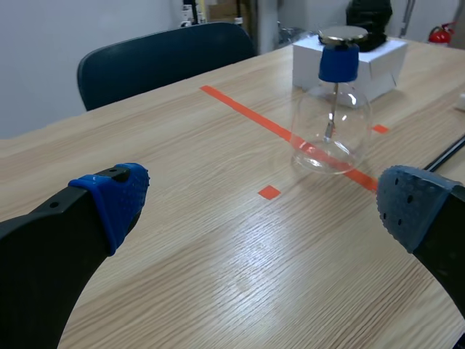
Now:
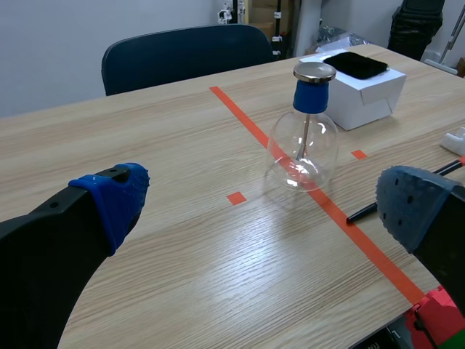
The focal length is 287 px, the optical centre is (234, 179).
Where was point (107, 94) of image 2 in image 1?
[88, 109]
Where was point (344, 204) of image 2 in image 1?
hidden
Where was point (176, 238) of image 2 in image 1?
[215, 247]
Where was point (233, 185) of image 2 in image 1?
[261, 180]
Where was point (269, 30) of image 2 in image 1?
hidden
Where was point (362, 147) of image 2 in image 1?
[380, 121]
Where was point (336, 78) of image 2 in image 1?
hidden
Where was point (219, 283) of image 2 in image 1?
[284, 290]
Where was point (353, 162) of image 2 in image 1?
[378, 137]
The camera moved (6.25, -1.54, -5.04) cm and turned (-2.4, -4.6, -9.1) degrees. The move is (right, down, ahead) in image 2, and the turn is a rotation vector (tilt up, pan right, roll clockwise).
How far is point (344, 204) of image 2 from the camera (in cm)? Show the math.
In image 1: hidden, so can't triangulate
Estimated depth ≈ 37.5 cm
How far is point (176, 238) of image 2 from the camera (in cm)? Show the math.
In image 1: (215, 247)
Lens distortion: small
With the camera's turn undone = (215, 247) rotated by (2.4, 4.6, 9.1) degrees = (229, 232)
Disparity in x = 229 − 176 = 53 px
Pixels from centre = 229 − 234 = -5 px
Depth = (focal length × move right − pixels from centre × move ahead) / disparity = (287 × 6.25 − (-5) × (-5.04)) / 53 = (1793.75 − 25.2) / 53 = 1768.55 / 53 = 33.4 cm
